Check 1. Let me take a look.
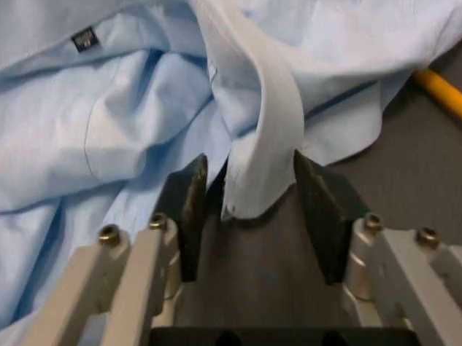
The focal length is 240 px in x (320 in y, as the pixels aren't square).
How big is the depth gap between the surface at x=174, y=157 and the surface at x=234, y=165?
~2.3 cm.
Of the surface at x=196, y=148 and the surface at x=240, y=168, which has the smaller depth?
The surface at x=240, y=168.
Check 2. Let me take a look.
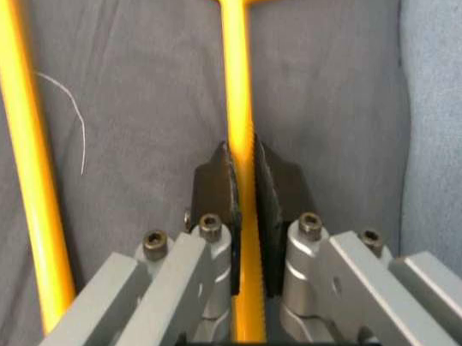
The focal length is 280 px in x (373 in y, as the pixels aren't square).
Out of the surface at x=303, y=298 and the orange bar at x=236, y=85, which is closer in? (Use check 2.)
The surface at x=303, y=298.
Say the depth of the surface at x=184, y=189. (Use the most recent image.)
~15.3 cm.
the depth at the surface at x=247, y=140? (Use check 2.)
~14.1 cm.
